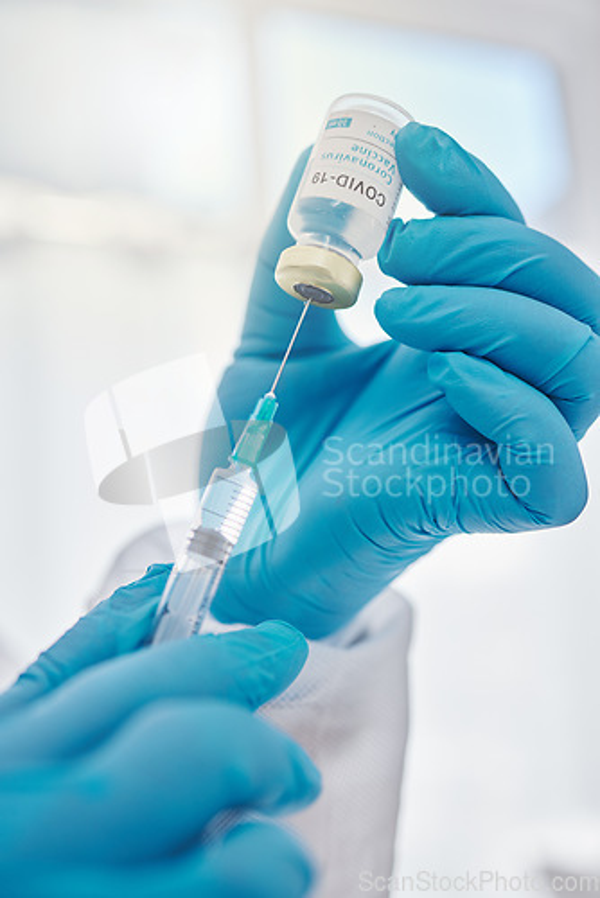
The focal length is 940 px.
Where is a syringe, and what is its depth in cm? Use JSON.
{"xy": [218, 525], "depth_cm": 19.3}
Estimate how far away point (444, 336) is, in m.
0.228
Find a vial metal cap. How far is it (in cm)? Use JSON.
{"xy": [318, 277], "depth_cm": 21.3}
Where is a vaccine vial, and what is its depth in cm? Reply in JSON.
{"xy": [344, 202], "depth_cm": 21.3}
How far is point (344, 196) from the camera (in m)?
0.213
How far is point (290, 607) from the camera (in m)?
0.262
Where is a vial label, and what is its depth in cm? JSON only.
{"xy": [356, 164], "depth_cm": 21.6}
